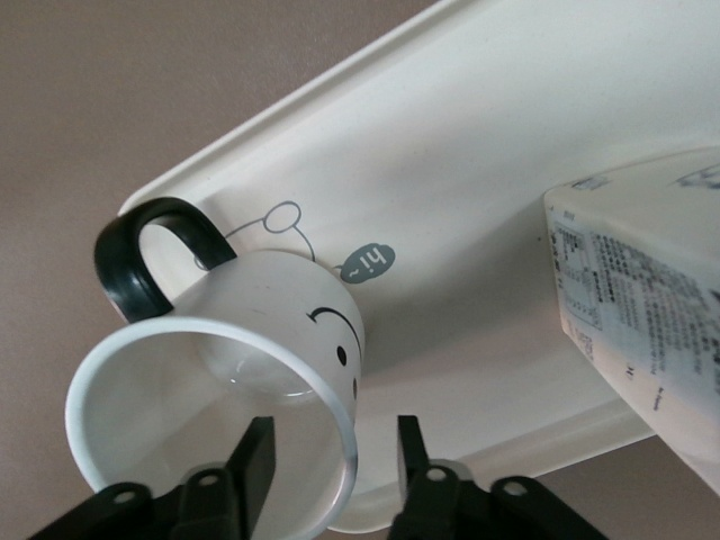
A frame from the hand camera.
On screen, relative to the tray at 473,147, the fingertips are lower.
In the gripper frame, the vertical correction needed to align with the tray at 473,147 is 11.4 cm up.
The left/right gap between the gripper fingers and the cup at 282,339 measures 1.4 cm left.
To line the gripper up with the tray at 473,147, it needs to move 5.7 cm right.
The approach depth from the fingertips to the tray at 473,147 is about 3.1 cm.
